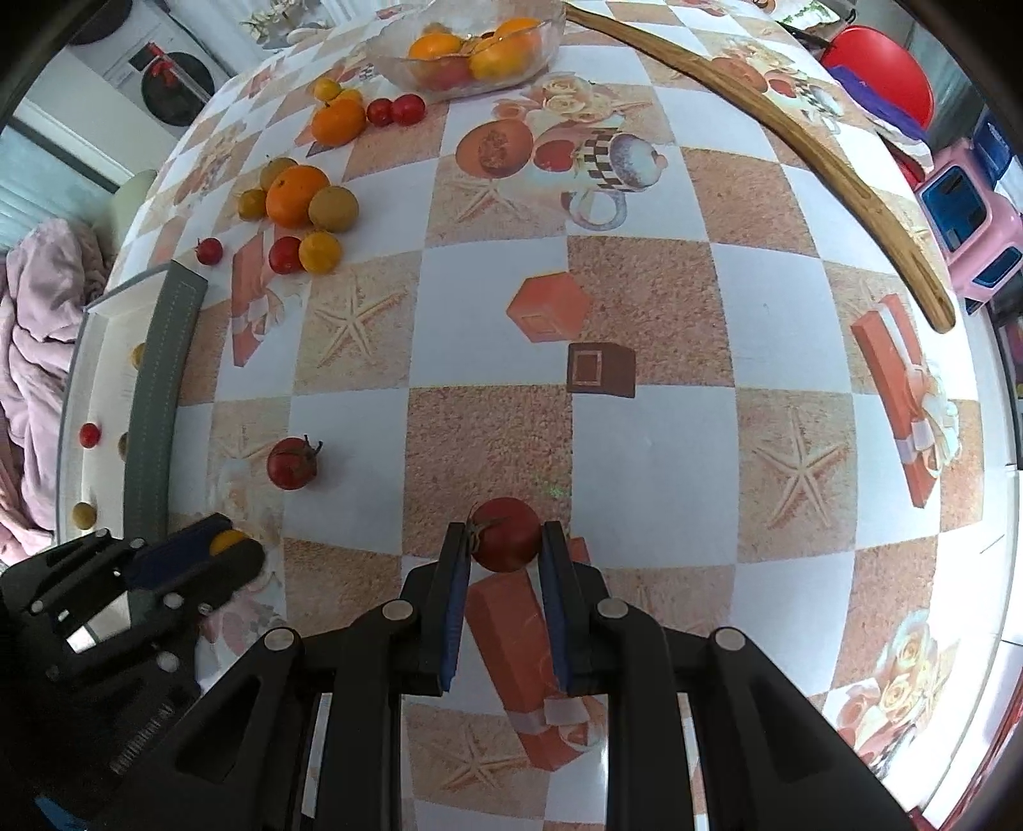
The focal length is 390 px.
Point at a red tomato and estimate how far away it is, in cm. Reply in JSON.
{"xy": [507, 537], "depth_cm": 11.1}
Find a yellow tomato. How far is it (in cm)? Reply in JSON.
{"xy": [226, 541], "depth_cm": 13.0}
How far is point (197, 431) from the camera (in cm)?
17.9
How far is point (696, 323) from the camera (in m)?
0.14
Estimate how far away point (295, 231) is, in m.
0.18
